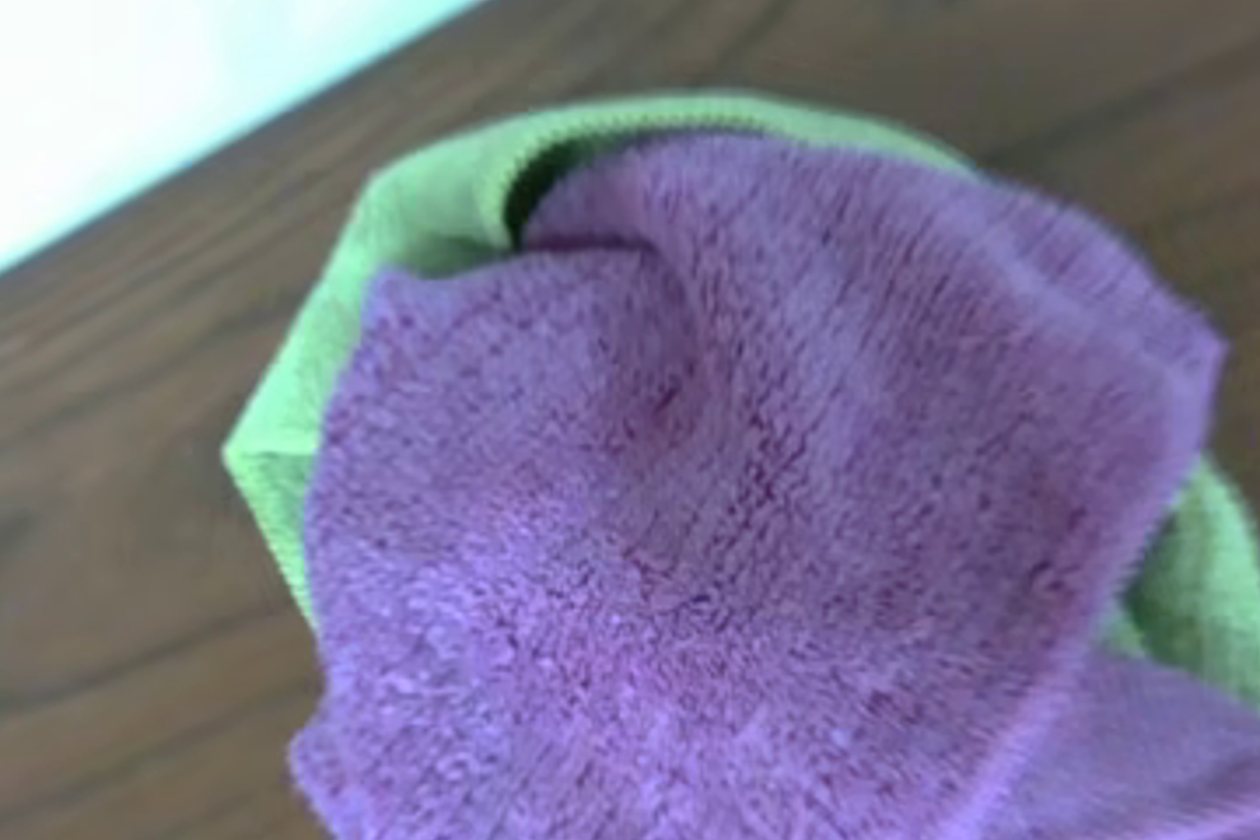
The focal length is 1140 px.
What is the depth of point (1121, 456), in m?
0.18
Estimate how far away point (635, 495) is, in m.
0.20
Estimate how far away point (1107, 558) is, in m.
0.17
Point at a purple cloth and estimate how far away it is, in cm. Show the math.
Pixel: (747, 778)
Edge pixels: (302, 787), (1196, 449)
Size in the image = sqrt((1196 - 302)^2 + (787 - 449)^2) = 956 px
Physical size ≈ 16.3 cm
Depth = focal length * physical size / size in the image = 1140 * 16.3 / 956 = 19.4 cm
